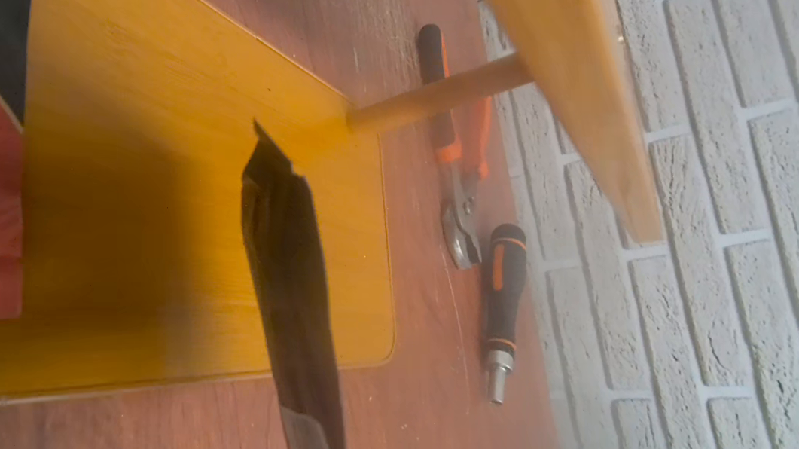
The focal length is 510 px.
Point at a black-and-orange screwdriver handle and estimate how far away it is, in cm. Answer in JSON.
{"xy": [505, 243], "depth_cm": 45.1}
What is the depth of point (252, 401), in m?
0.195
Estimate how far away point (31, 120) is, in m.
0.137
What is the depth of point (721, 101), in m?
0.549
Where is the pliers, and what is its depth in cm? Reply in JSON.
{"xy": [465, 171], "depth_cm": 44.8}
